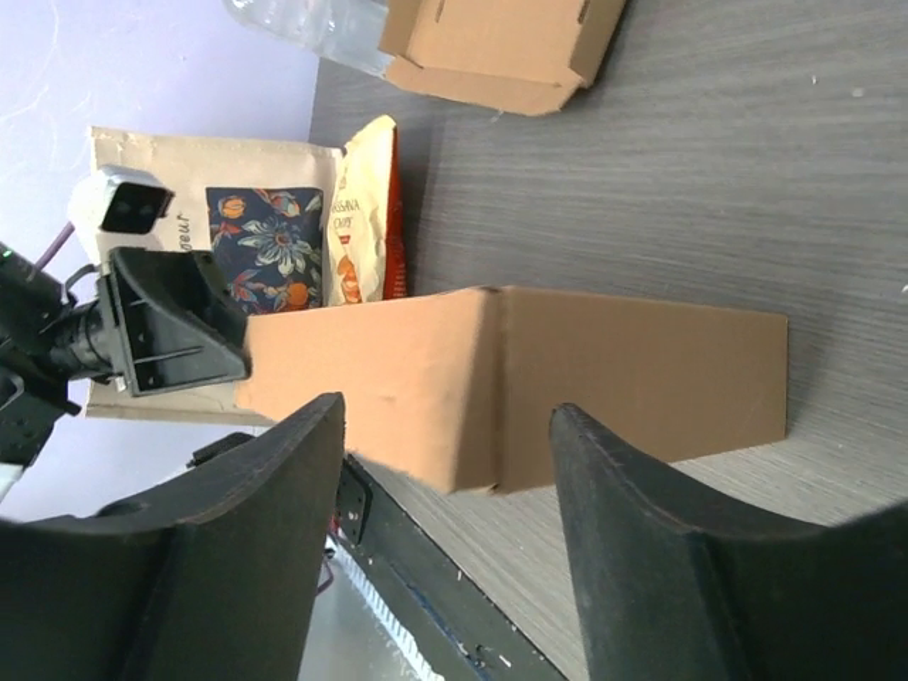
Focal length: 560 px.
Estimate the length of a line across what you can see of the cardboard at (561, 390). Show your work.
Physical span ≈ 30.7 cm
Endpoints: (237, 390), (785, 390)
Apparent span = 785 − 237 = 548 px
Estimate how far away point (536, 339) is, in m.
0.17
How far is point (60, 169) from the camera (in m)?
0.69
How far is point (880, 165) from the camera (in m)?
0.24
